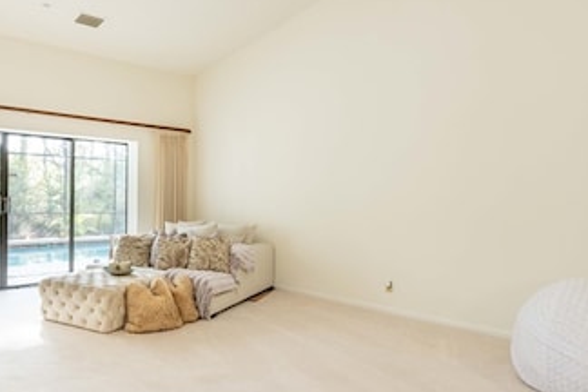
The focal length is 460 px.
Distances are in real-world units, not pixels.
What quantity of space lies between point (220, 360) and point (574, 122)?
3285mm

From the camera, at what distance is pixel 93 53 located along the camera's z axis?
18.3 ft

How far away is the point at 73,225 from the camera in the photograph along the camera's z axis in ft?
18.2

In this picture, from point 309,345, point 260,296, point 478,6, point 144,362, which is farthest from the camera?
point 260,296

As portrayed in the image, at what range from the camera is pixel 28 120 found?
16.2 feet

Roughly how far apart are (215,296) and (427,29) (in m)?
3.29

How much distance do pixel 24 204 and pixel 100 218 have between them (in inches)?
44.6

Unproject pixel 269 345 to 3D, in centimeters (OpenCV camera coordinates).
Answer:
(-24, 121, 371)

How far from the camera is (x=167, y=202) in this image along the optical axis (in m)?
6.52

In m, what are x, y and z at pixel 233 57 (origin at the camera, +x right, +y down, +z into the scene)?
(-0.94, -1.99, 6.51)

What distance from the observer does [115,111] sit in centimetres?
589

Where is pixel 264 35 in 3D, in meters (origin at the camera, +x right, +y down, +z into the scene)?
(-0.47, -2.13, 6.14)

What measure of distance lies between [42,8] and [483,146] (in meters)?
4.46

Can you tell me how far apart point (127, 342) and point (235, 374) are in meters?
1.02

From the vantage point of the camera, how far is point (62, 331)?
359cm

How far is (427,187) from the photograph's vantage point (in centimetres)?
480

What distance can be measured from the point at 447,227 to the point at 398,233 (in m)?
0.47

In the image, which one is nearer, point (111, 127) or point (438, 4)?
point (438, 4)

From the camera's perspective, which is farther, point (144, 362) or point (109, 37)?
point (109, 37)

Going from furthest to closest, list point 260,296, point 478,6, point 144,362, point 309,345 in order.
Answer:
point 260,296, point 478,6, point 309,345, point 144,362

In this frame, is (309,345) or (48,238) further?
(48,238)

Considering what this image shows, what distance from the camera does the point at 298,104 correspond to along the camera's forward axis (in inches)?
227

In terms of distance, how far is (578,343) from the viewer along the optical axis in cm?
315
